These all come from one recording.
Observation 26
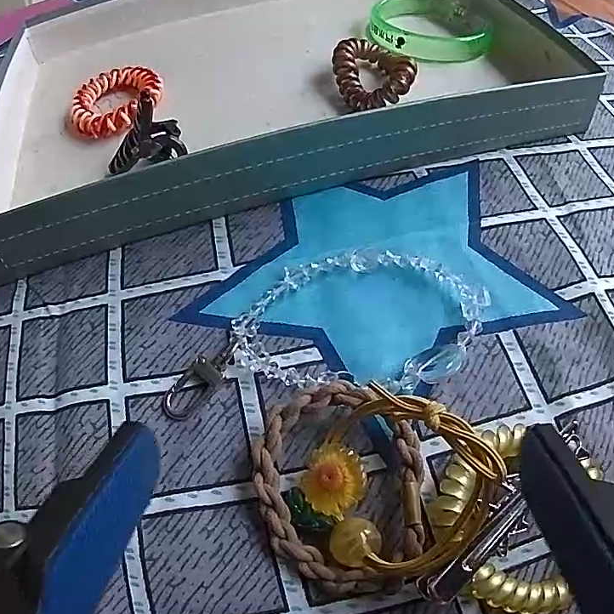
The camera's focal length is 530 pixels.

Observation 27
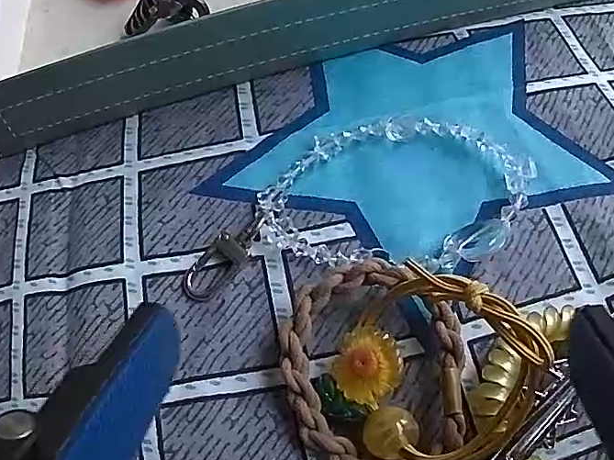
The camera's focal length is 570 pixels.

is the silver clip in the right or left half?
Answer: Right
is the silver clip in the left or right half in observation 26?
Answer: Right
